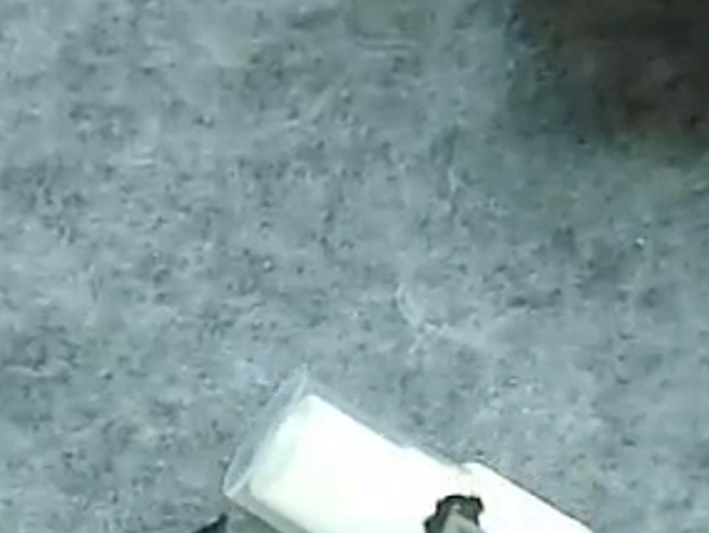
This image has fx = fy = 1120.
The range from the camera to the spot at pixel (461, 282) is 13.8 cm.
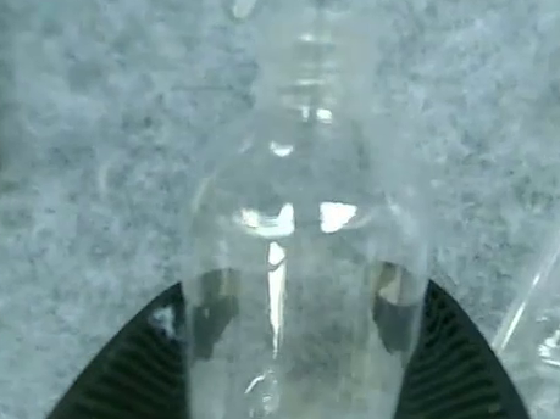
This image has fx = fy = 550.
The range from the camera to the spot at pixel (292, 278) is 11.5 cm.
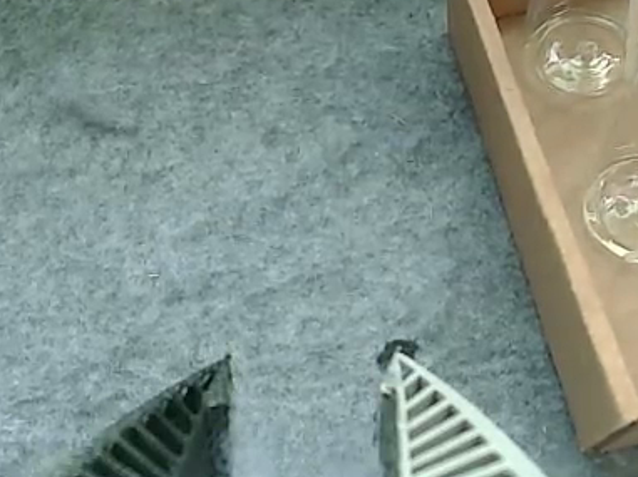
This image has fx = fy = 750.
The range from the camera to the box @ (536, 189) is 20.3 cm.
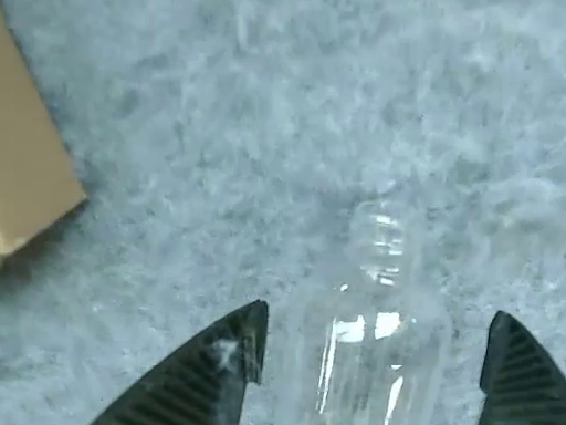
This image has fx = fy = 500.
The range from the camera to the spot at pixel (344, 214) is 13.9 cm.
